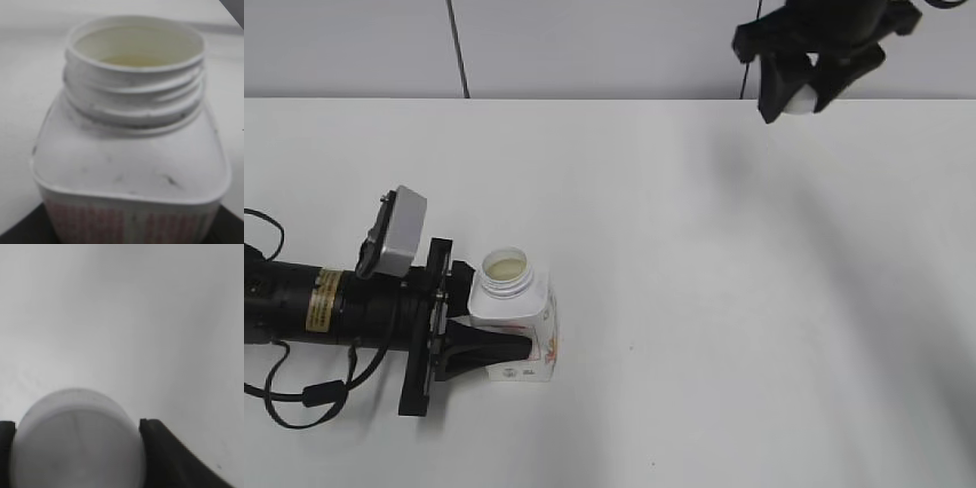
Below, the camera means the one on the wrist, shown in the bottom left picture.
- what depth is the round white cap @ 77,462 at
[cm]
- 10.1 cm.
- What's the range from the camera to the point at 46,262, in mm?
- 265 mm.
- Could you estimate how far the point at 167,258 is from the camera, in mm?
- 271 mm.
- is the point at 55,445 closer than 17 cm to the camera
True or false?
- True.
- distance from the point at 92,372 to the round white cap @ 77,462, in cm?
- 18.3 cm.
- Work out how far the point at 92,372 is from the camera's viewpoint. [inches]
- 11.1 in.
